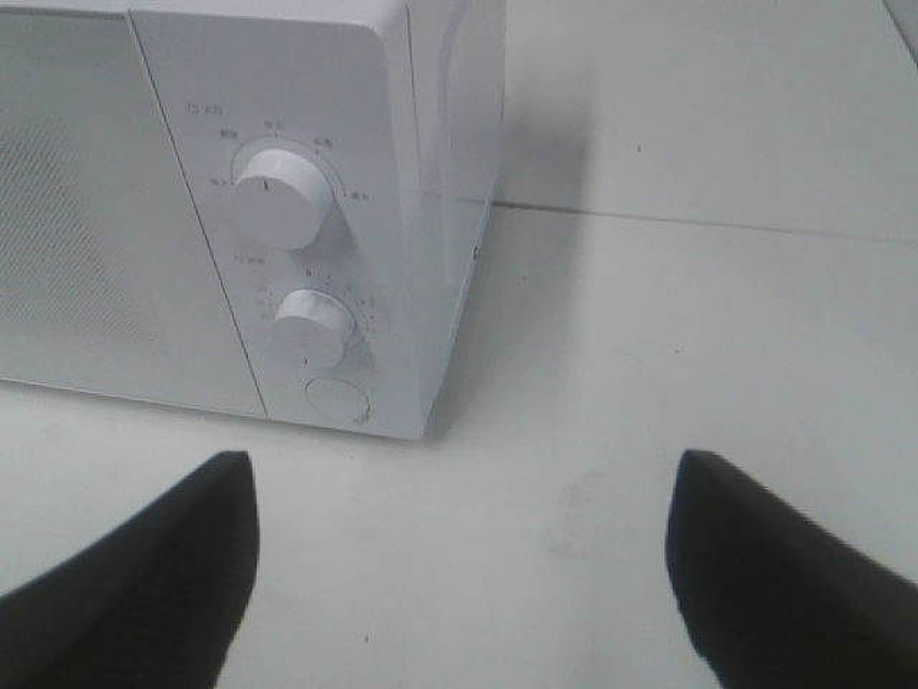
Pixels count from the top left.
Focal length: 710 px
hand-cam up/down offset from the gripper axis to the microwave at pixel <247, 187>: Up 2.0cm
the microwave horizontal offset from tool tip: Left 7.8cm
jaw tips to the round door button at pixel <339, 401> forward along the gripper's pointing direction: 24.3cm
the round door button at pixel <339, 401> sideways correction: Left 5.9cm
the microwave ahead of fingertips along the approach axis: 17.5cm
